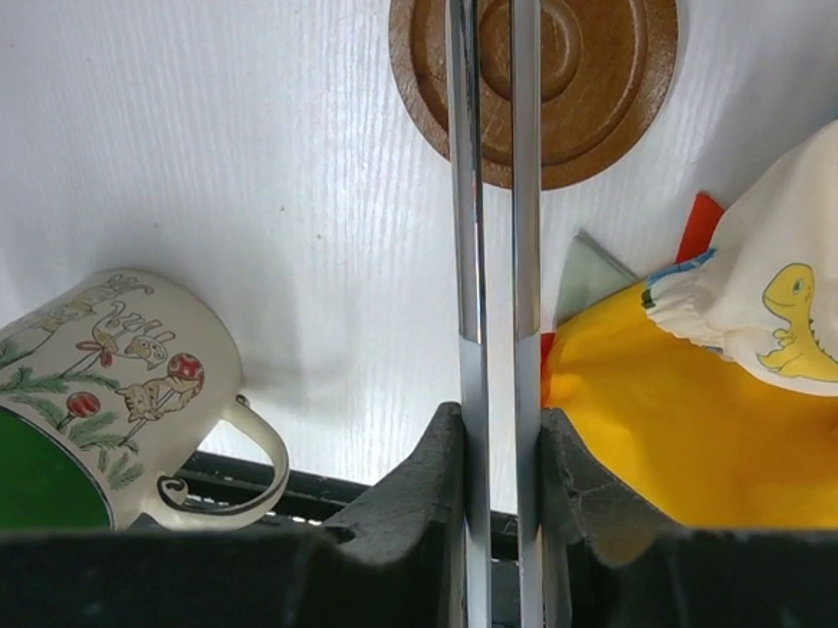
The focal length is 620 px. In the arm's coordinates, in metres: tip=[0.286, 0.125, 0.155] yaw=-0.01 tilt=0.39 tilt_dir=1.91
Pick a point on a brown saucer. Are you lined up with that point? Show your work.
Brown saucer: at (607, 36)
Where the gripper would land: (557, 220)
Gap right in the image ≈ 0.017 m
Gap up in the image ≈ 0.075 m
Image right, in the arm's axes = (cos(yaw), sin(yaw)) = (cos(-0.01), sin(-0.01)) = (1.000, -0.010)
Image up, in the arm's axes = (-sin(yaw), cos(yaw)) = (0.010, 1.000)
Move = gap right × image right + gap up × image up = 0.017 × (1.000, -0.010) + 0.075 × (0.010, 1.000) = (0.018, 0.075) m
Target = tip + move = (0.286, 0.125) + (0.018, 0.075) = (0.304, 0.200) m
Length of the move = √(0.018² + 0.075²) = 0.077 m
Lined up (within 0.02 m)? 0.077 ≥ 0.02, so no
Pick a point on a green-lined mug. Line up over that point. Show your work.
Green-lined mug: at (61, 417)
Where the gripper would land: (557, 220)
Gap right in the image ≈ -0.185 m
Gap up in the image ≈ -0.055 m
Image right, in the arm's axes = (cos(yaw), sin(yaw)) = (cos(-0.01), sin(-0.01)) = (1.000, -0.010)
Image up, in the arm's axes = (-sin(yaw), cos(yaw)) = (0.010, 1.000)
Move = gap right × image right + gap up × image up = -0.185 × (1.000, -0.010) + (-0.055) × (0.010, 1.000) = (-0.186, -0.053) m
Target = tip + move = (0.286, 0.125) + (-0.186, -0.053) = (0.100, 0.072) m
Length of the move = √((-0.186)² + (-0.053)²) = 0.193 m
Lined up already (within 0.02 m)? 0.193 ≥ 0.02, so no
